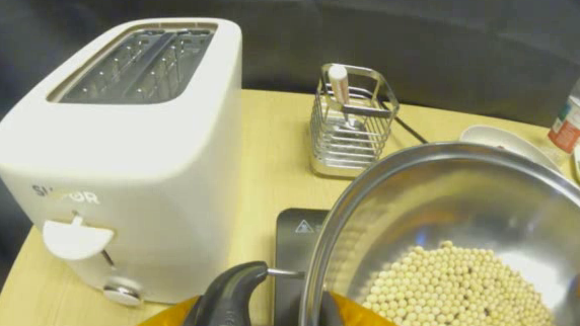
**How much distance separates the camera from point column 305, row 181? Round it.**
~15in

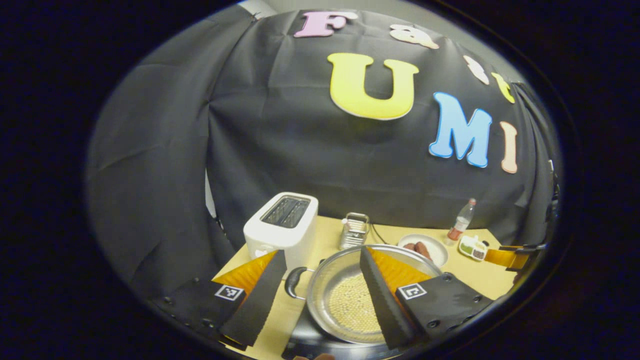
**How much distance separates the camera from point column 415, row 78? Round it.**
~15in

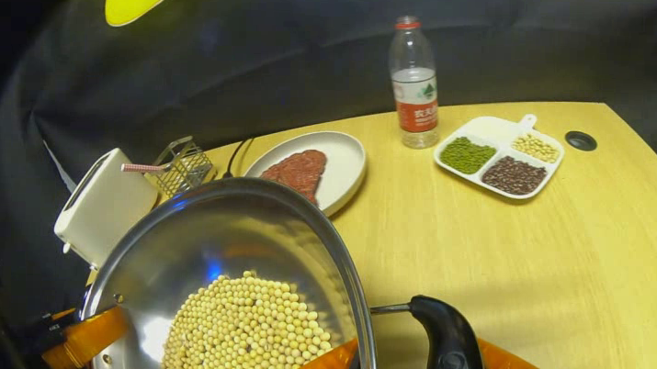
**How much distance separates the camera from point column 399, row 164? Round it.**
~17in

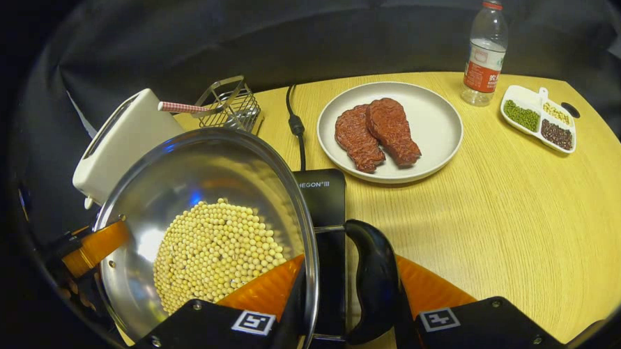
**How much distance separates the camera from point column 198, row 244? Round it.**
~8in

